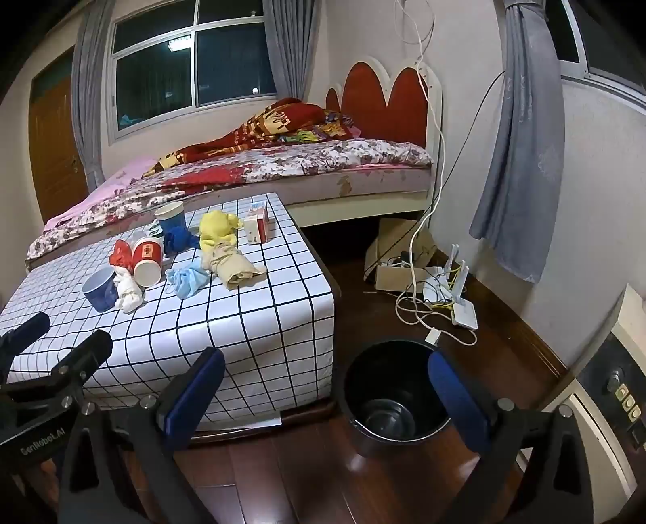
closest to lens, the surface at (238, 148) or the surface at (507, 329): surface at (507, 329)
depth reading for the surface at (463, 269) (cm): 85
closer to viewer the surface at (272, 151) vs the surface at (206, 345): surface at (206, 345)
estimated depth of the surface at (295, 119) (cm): 132
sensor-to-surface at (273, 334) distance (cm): 31
